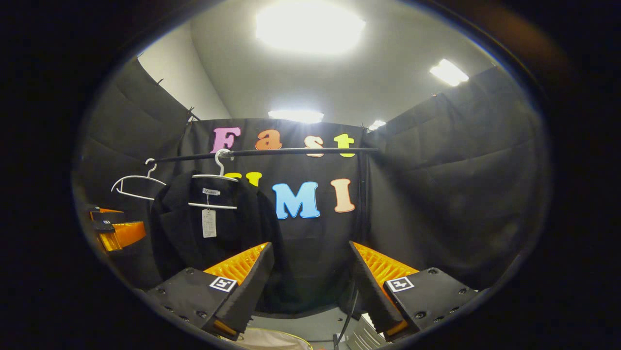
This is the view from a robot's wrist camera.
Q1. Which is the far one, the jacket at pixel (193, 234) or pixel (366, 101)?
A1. pixel (366, 101)

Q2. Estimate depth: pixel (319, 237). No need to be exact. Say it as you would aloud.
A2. one hundred three centimetres

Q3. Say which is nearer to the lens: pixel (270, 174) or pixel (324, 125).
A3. pixel (270, 174)

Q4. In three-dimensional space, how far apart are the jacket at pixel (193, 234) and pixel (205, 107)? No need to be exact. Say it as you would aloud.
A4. two hundred seventy-three centimetres

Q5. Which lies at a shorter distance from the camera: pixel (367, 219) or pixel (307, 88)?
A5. pixel (367, 219)

